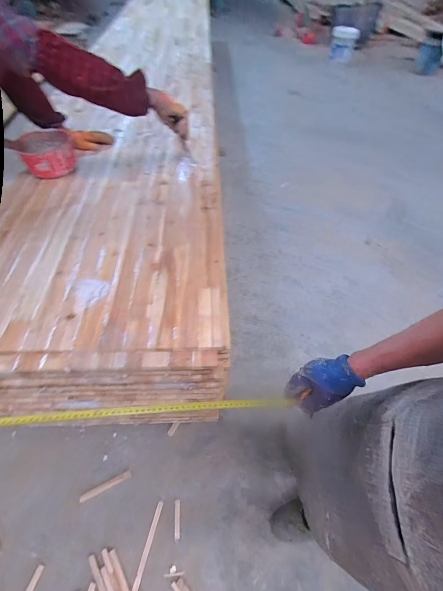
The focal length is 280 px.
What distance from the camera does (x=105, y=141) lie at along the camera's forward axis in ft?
4.054

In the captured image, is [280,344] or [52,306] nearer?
[52,306]

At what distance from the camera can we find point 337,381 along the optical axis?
1.580ft

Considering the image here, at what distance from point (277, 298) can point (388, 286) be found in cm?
71.4

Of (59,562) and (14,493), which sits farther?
(14,493)

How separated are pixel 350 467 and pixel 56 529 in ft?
3.452

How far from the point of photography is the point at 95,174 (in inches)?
42.03

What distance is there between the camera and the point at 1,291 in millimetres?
733

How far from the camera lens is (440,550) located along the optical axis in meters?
0.274

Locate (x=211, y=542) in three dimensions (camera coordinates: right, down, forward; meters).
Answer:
(-0.034, 0.853, 0.967)

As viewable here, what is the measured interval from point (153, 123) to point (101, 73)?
0.601m

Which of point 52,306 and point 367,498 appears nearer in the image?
point 367,498

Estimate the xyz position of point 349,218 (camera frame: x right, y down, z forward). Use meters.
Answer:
(0.950, -0.572, 2.083)

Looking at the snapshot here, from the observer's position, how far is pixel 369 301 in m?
1.617

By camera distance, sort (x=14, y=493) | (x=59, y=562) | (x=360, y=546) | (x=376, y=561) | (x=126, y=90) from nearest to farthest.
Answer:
(x=376, y=561), (x=360, y=546), (x=126, y=90), (x=59, y=562), (x=14, y=493)

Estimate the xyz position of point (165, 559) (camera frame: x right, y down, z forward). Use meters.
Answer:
(-0.189, 0.889, 0.940)

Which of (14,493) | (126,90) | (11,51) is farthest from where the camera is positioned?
(14,493)

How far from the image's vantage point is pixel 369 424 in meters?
0.483

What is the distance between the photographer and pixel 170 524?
39.55 inches

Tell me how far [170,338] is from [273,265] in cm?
126.5

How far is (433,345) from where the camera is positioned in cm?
41.1

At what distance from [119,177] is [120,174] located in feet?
0.061

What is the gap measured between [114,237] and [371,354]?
0.749 metres
